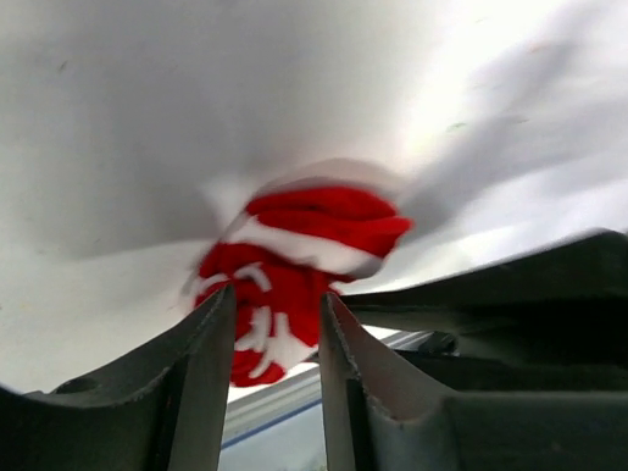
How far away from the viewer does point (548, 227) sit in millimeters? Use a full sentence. The distance between the camera and point (548, 227) comes out to 394mm.
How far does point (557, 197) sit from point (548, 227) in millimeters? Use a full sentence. Point (548, 227) and point (557, 197) sit about 61mm from each other.
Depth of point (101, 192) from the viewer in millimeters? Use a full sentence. In this image, the depth of point (101, 192) is roughly 120mm.
